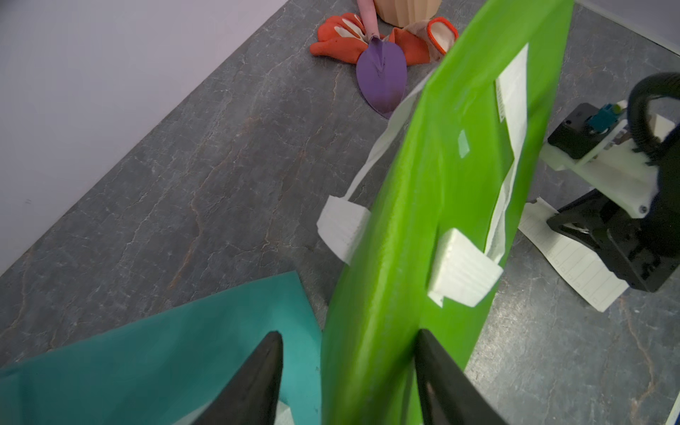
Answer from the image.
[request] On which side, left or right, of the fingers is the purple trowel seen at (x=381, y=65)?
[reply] right
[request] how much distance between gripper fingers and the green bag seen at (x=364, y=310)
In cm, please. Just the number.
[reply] 2.9
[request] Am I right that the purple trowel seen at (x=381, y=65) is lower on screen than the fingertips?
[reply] no
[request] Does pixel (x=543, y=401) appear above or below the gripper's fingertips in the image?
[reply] below
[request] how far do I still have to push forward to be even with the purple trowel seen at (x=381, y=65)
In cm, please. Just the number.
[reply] 32.6
